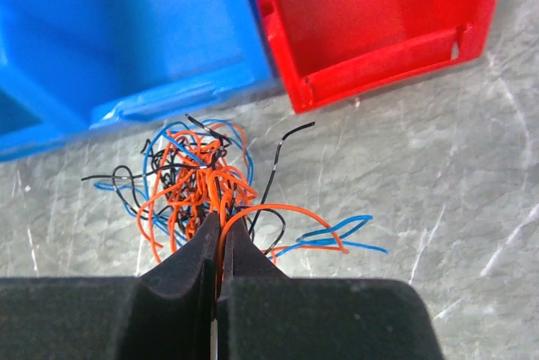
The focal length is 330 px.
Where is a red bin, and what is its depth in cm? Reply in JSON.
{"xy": [371, 38], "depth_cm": 24.0}
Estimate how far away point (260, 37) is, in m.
0.19
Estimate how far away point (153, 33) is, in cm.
28.2
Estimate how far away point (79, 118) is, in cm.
23.5
